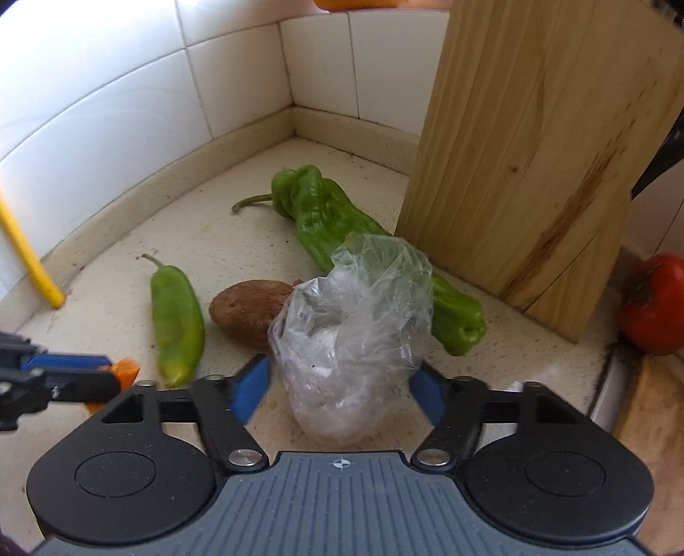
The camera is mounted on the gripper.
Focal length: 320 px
how far away is the spot at [420, 121] from the camera in this shot
Tell me briefly.

Measured from the camera, the spot at [420, 121] is 267mm away.

Which of the spot at [521, 375] or the spot at [492, 101] is the shorter distance from the camera? Answer in a sentence.

From the camera's viewpoint, the closer of the spot at [521, 375] and the spot at [492, 101] is the spot at [492, 101].

State how much farther from the camera the spot at [400, 123] is than the spot at [243, 494]. Answer in a sentence.

Relative to the spot at [243, 494], the spot at [400, 123] is further back by 241mm.

need distance the spot at [257, 51] to the spot at [521, 375]
Tell me briefly.

Straight-line distance, the spot at [257, 51] to the spot at [521, 375]: 427mm.

how far past the spot at [444, 371] is the spot at [257, 51], depth-wise
Answer in a sentence.

Along the depth axis, the spot at [257, 51] lies beyond the spot at [444, 371] by 128mm.

